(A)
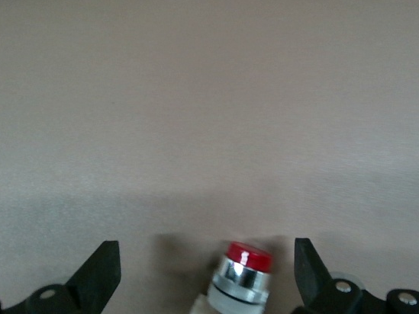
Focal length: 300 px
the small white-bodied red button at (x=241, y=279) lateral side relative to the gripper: right
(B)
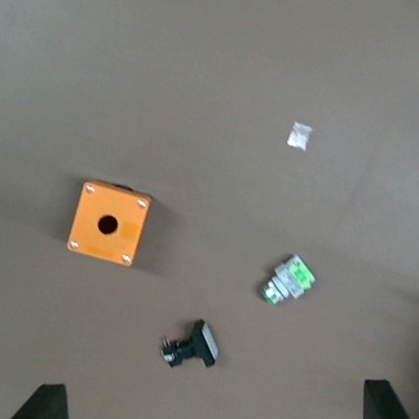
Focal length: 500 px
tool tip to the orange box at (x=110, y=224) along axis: 39 cm
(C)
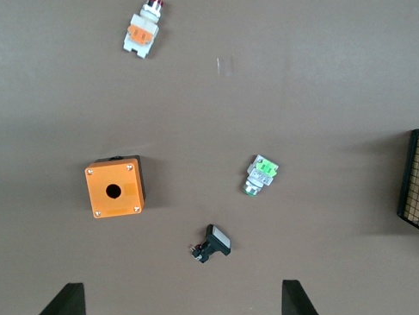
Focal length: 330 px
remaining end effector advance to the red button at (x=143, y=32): 34 cm
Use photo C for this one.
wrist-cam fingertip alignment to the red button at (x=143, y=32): left: 8 cm / up: 22 cm
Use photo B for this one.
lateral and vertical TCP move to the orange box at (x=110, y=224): left: 14 cm / up: 1 cm
